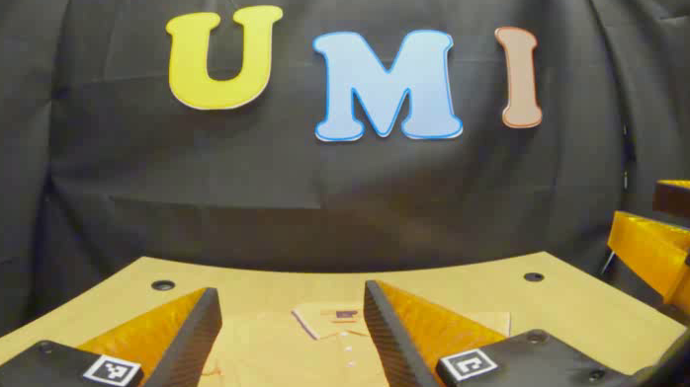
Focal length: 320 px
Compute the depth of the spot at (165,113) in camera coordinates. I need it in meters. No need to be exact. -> 0.75
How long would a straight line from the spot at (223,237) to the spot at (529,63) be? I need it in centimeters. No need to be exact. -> 103
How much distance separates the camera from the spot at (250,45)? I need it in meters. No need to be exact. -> 0.74
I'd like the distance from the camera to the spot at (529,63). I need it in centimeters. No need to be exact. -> 74
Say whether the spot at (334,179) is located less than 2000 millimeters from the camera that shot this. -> Yep
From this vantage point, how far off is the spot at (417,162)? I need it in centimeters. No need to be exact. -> 79
